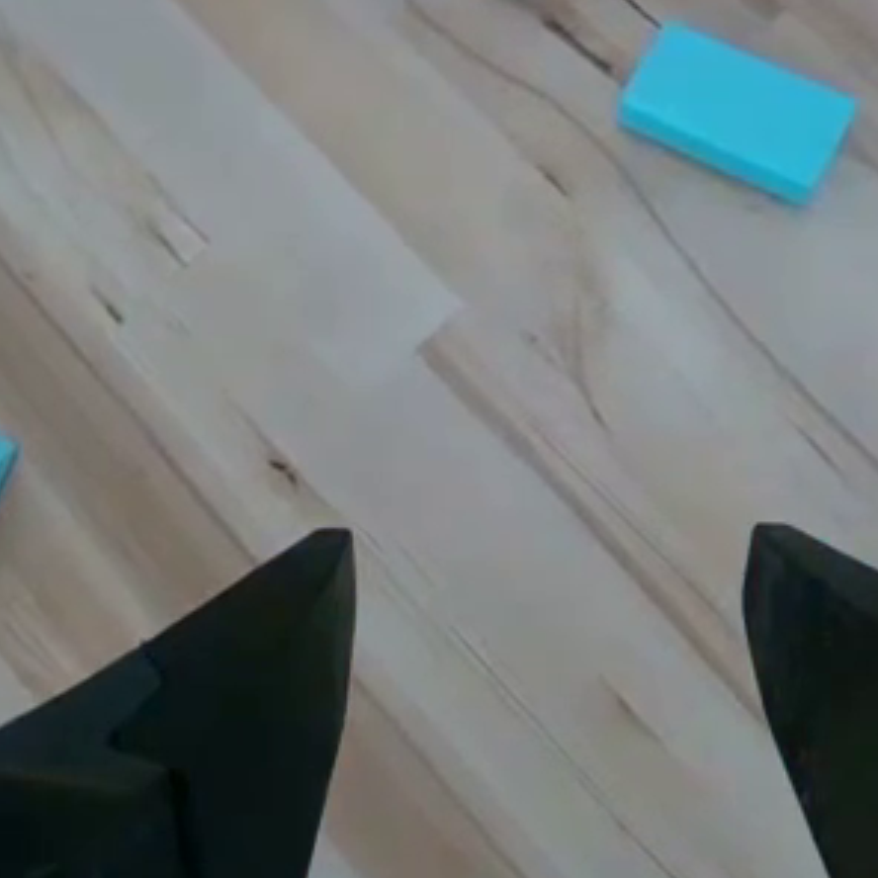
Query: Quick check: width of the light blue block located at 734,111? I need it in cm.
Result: 3.3 cm.
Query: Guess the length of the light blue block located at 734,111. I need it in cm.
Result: 6.1 cm.
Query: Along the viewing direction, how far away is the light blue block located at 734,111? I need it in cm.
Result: 27.1 cm.
